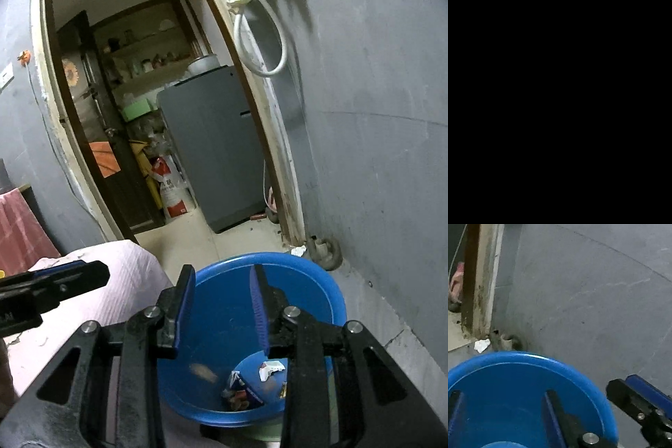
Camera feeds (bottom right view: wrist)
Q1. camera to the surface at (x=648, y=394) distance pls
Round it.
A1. 19 cm

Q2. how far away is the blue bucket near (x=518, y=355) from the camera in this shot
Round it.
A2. 37 cm

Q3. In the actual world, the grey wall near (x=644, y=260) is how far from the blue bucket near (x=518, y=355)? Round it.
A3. 42 cm

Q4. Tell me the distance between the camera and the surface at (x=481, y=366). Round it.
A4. 34 cm

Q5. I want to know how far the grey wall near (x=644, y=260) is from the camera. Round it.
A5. 54 cm

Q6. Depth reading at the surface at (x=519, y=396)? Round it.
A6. 41 cm

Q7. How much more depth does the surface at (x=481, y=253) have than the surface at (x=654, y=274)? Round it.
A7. 20 cm

